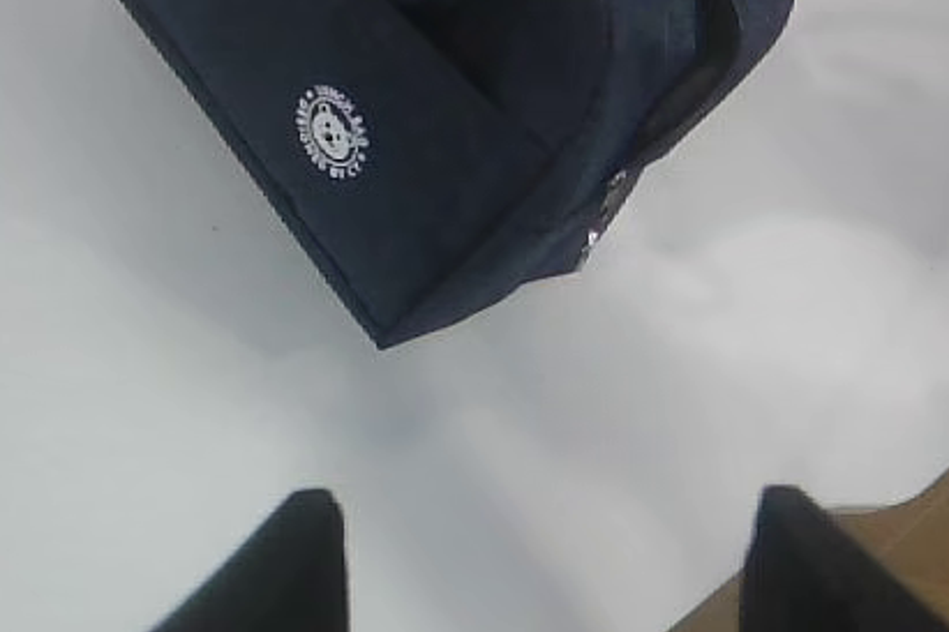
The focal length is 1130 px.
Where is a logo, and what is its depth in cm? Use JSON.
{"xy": [331, 137], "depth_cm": 44.2}
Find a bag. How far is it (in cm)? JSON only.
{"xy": [437, 10], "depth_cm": 39.4}
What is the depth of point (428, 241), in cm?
43.7
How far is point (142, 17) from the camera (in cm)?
49.4
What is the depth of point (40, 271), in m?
0.45
